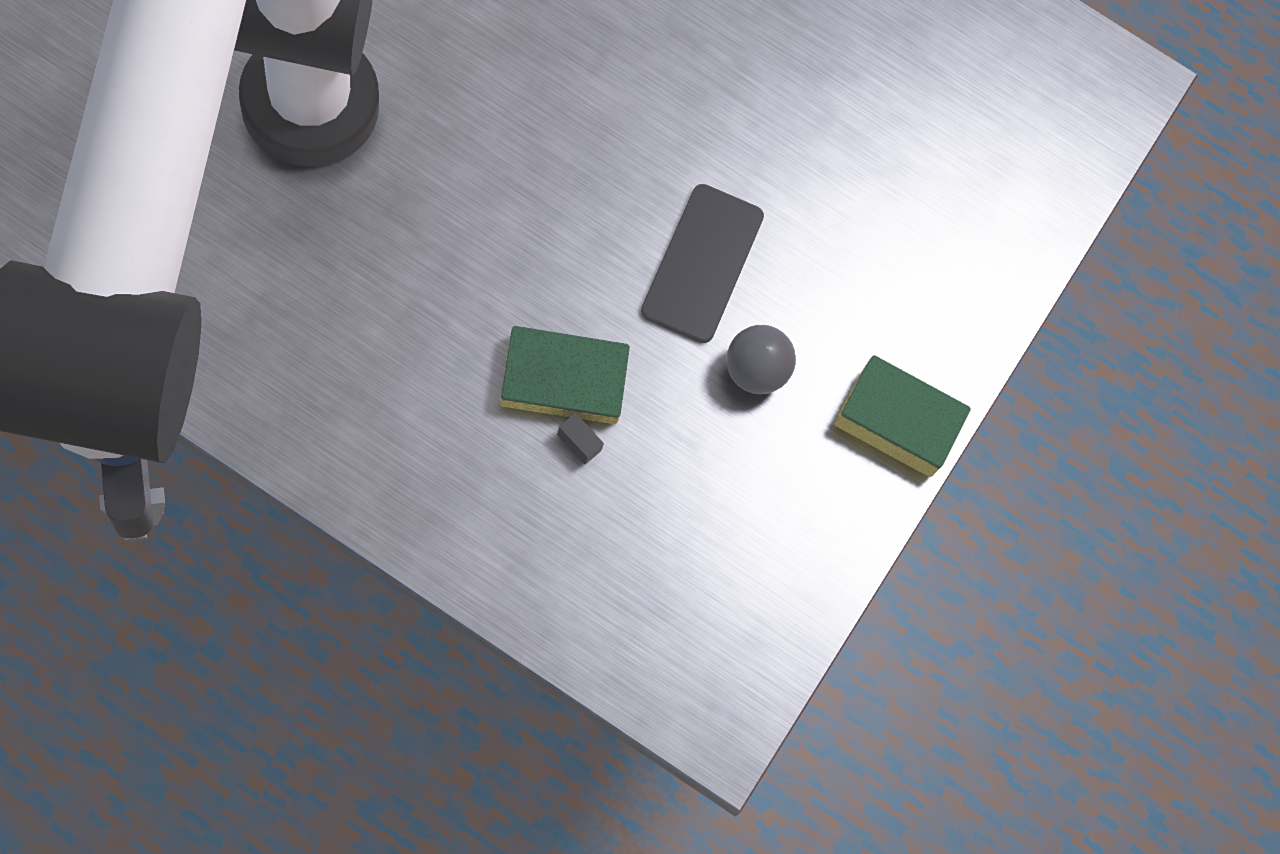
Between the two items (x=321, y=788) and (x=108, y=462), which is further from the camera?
(x=321, y=788)

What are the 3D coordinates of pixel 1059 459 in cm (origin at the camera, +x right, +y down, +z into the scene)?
(60.3, 4.7, 278.8)

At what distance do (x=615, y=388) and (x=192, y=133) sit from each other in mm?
714

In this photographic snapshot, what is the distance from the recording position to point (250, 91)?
73.61 inches

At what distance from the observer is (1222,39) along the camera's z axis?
119.55 inches

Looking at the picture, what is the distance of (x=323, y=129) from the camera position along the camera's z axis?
6.126ft

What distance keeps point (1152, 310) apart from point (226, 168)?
1.533 meters

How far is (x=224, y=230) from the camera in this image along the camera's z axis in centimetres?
186.1

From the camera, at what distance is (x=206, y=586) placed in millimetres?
2582

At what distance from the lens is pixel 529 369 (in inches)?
71.95

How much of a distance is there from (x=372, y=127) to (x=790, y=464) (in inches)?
20.63

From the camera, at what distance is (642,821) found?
255.9cm

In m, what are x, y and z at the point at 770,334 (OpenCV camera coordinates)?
(0.123, -0.087, 1.829)

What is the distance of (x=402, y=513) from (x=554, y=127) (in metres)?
0.425

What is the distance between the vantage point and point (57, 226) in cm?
115.9

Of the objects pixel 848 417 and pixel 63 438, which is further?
pixel 848 417

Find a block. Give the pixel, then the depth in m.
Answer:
(580, 438), 1.815 m

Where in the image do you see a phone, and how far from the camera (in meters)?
(702, 263), 1.903 meters

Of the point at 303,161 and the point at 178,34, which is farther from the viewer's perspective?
the point at 303,161
